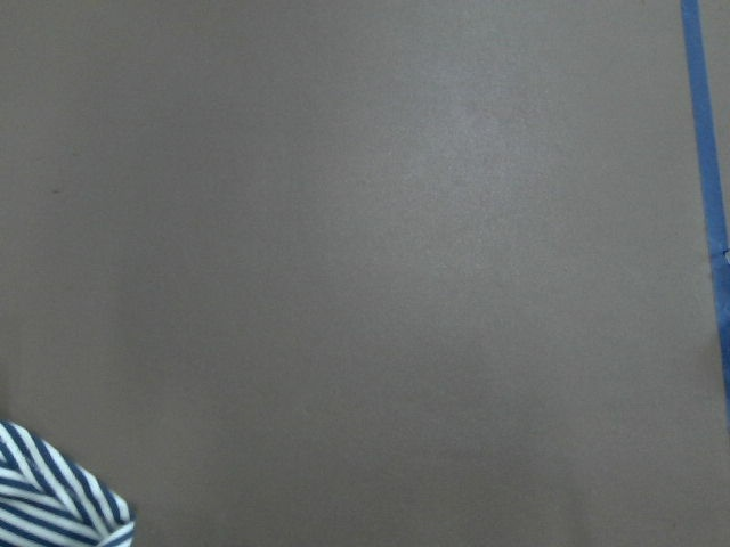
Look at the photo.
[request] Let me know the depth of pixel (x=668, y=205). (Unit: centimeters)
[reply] 26.5 cm
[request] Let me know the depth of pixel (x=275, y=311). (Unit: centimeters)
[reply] 24.7 cm
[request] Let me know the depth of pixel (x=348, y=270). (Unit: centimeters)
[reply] 25.3 cm
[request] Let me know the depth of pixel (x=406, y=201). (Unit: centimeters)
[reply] 26.3 cm
